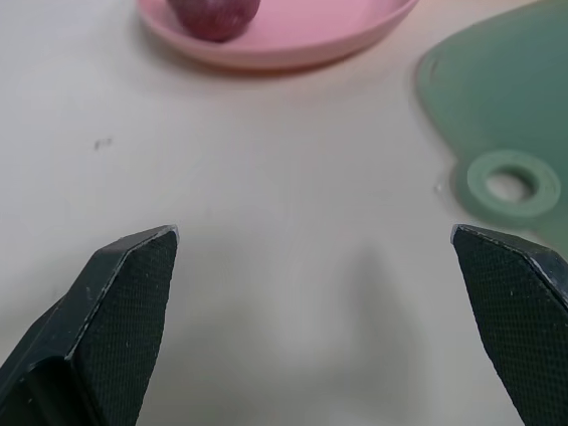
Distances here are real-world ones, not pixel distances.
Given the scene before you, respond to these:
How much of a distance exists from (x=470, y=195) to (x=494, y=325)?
0.091 m

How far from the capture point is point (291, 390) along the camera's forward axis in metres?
0.119

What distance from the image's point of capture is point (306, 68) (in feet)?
0.760

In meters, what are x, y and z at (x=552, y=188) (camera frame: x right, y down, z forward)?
(0.108, -0.010, 0.158)

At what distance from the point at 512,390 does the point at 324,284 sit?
73mm

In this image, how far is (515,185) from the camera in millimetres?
163

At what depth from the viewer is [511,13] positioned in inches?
9.49

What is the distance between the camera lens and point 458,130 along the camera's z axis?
0.186m

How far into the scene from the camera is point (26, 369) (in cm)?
5.4

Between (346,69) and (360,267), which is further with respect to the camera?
(346,69)

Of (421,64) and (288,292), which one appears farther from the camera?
(421,64)

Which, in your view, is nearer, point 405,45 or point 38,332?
point 38,332

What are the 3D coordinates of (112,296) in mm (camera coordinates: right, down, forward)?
(-29, 14, 67)

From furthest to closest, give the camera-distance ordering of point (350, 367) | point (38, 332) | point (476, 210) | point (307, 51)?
point (307, 51)
point (476, 210)
point (350, 367)
point (38, 332)

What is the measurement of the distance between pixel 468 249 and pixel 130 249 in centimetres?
7.5

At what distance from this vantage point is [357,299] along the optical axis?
139 mm

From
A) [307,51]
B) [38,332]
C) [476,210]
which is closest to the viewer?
[38,332]

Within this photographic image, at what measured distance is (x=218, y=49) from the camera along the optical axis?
0.718 ft

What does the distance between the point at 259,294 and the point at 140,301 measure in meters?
0.069

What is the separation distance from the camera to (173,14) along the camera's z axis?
25.5 centimetres

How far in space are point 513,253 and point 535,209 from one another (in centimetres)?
9.4

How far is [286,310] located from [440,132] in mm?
114

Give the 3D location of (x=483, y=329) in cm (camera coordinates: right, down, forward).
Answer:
(4.5, 2.6, 8.9)
